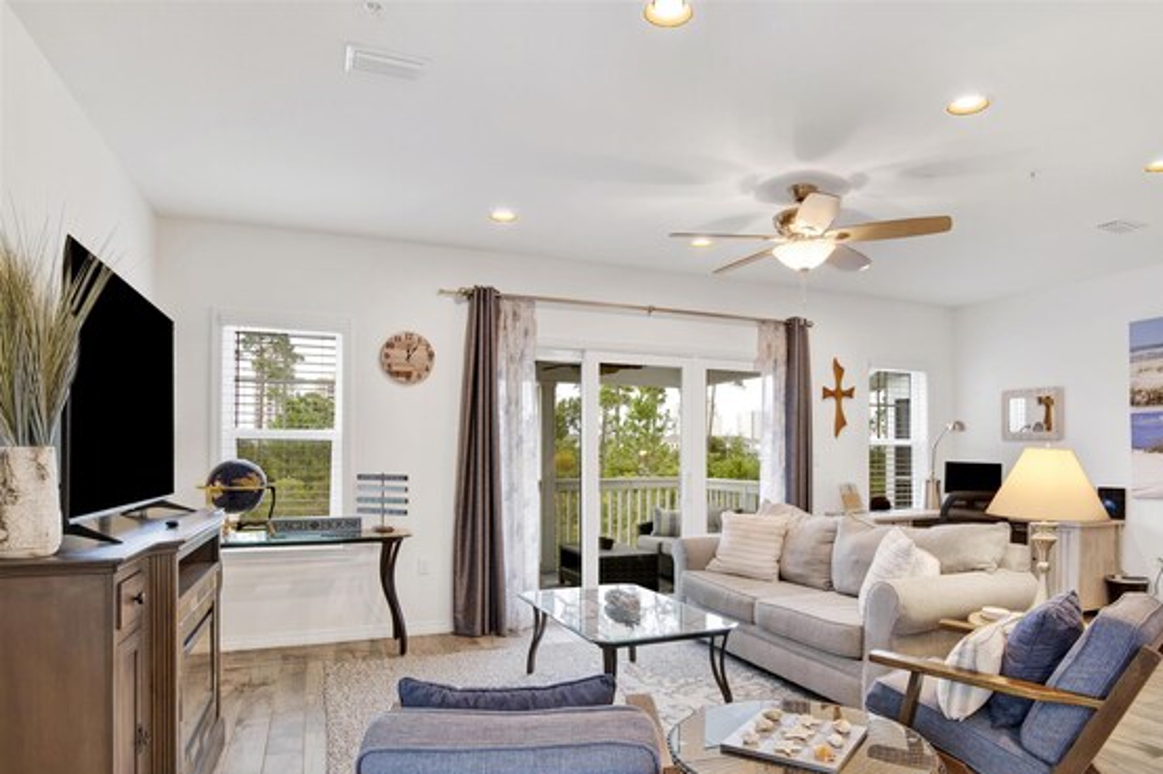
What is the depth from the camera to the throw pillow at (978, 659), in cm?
240.0
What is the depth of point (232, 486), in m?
4.145
